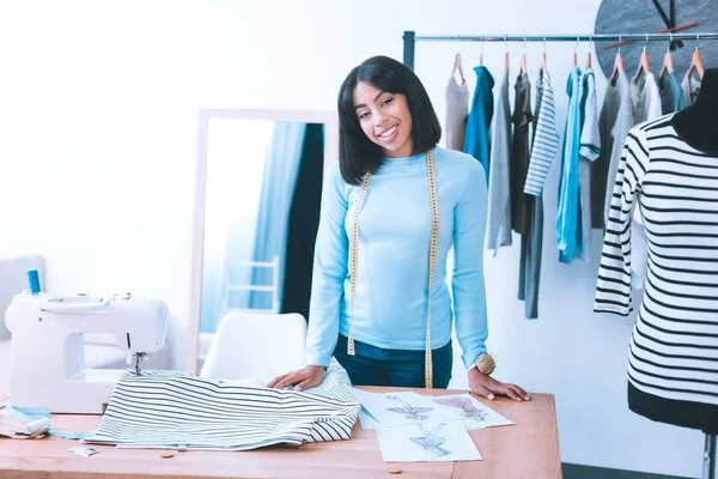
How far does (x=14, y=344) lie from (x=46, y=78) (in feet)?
8.57

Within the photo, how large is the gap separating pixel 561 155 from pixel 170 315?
2.05 m

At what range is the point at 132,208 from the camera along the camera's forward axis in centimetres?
393

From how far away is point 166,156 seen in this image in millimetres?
3859

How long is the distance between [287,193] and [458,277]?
177cm

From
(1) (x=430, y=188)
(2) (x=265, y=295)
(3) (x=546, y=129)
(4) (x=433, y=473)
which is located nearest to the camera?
(4) (x=433, y=473)

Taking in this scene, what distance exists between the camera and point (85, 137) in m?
3.95

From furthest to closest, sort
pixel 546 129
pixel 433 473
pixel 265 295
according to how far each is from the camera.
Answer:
pixel 265 295, pixel 546 129, pixel 433 473

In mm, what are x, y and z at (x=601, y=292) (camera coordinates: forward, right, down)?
(2070, 639, 140)

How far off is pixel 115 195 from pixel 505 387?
2.68m

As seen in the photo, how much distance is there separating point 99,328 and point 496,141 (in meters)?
1.73

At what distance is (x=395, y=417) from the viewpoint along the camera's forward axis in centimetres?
169

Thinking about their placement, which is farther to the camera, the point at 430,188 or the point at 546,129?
the point at 546,129

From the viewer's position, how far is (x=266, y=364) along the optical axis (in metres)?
2.56

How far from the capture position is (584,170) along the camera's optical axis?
2.90m

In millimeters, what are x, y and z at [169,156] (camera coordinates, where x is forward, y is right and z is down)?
(3855, -932, -409)

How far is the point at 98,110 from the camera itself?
392 cm

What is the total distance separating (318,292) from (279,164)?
1709mm

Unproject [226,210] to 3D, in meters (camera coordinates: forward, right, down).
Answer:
(3.70, -0.62, -0.14)

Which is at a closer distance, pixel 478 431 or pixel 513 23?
pixel 478 431

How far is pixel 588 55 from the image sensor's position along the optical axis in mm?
3104

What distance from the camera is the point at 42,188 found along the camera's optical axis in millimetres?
4051

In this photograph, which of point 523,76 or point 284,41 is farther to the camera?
point 284,41
